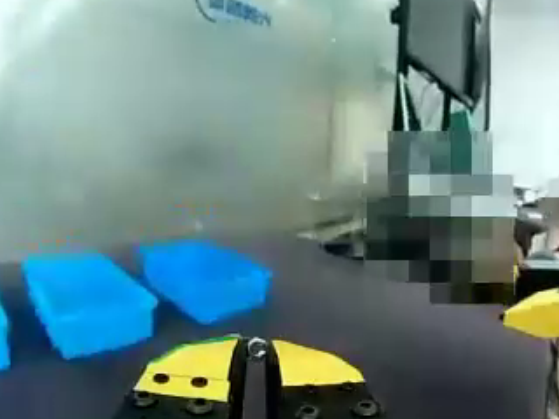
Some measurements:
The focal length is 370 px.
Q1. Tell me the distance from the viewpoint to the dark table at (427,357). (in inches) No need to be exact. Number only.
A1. 15

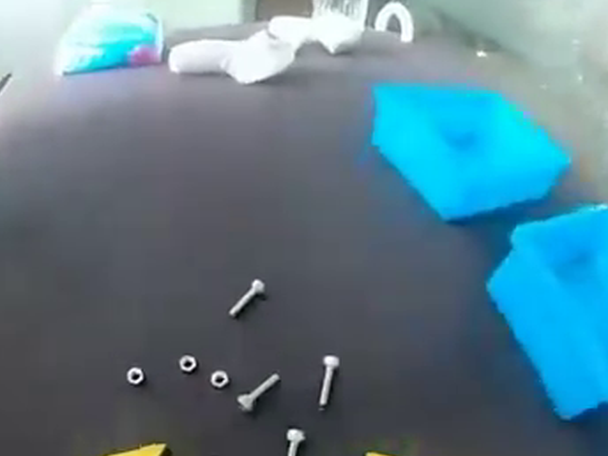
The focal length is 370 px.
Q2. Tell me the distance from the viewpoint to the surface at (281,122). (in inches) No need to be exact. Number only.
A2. 13

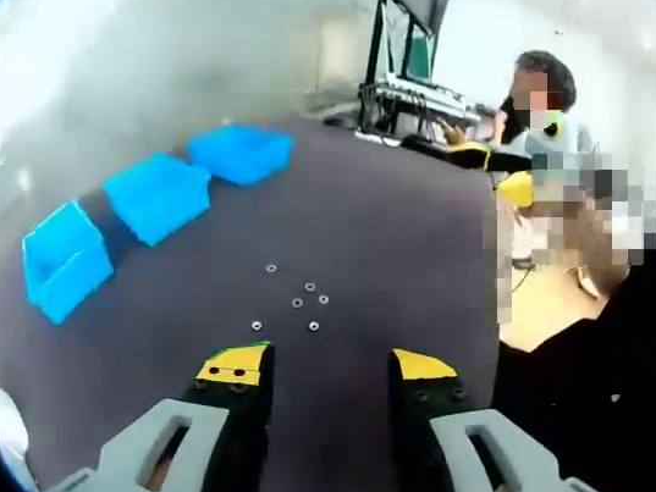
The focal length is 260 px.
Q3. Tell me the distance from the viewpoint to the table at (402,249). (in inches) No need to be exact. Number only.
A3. 12

